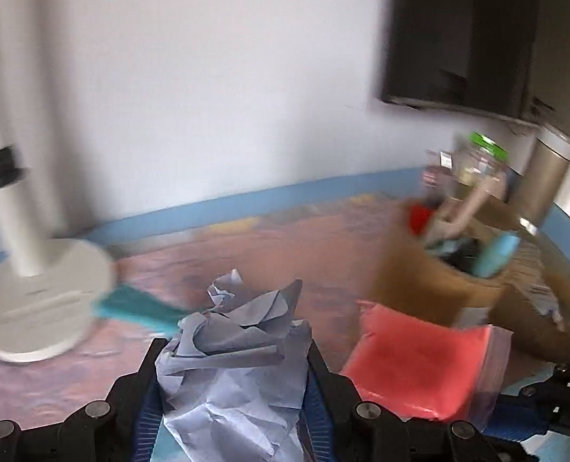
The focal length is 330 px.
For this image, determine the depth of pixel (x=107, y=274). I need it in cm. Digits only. 27.1
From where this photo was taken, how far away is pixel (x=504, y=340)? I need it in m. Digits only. 0.123
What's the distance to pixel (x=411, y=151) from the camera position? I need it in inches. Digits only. 21.9
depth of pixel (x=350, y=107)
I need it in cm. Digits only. 44.1
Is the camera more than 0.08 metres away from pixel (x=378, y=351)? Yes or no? Yes
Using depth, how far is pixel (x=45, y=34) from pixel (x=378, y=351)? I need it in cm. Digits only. 36.1
